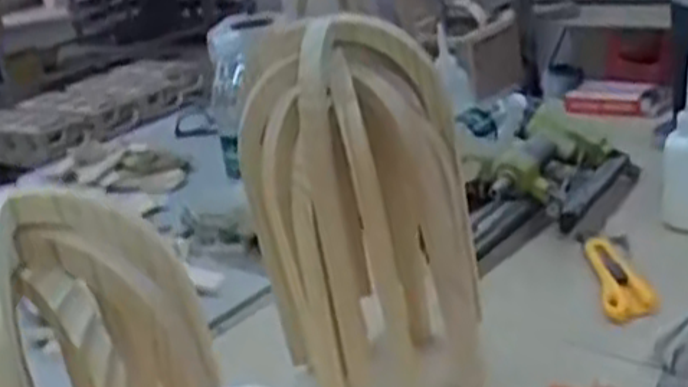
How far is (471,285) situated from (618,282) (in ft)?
0.607

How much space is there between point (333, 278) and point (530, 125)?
1.698ft

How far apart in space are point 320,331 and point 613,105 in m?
0.688

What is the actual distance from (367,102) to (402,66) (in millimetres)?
41

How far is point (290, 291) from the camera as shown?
2.309 ft

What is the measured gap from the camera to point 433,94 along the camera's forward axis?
0.683 metres

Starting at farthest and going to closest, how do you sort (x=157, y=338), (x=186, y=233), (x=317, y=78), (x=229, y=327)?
(x=186, y=233) → (x=229, y=327) → (x=317, y=78) → (x=157, y=338)

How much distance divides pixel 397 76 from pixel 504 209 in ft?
1.226

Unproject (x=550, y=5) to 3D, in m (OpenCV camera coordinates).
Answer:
(0.428, -0.391, 1.947)

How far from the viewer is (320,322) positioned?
0.680m

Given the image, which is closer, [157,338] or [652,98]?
[157,338]

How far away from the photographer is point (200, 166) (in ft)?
4.375

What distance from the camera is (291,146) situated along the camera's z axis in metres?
0.642

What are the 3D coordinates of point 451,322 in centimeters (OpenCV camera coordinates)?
(8.0, 9.7, 69.9)

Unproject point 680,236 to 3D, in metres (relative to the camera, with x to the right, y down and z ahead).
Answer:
(0.322, 0.041, 0.892)

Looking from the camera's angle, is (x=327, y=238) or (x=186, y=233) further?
(x=186, y=233)

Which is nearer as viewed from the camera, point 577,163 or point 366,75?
point 366,75

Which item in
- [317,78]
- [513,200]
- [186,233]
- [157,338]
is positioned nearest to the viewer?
[157,338]

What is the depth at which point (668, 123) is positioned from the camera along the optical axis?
108.8 centimetres

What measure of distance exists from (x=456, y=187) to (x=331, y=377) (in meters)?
0.169

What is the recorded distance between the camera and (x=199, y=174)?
4.330ft

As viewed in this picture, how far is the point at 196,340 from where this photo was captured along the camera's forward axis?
0.467 meters

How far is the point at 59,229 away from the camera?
0.440 metres
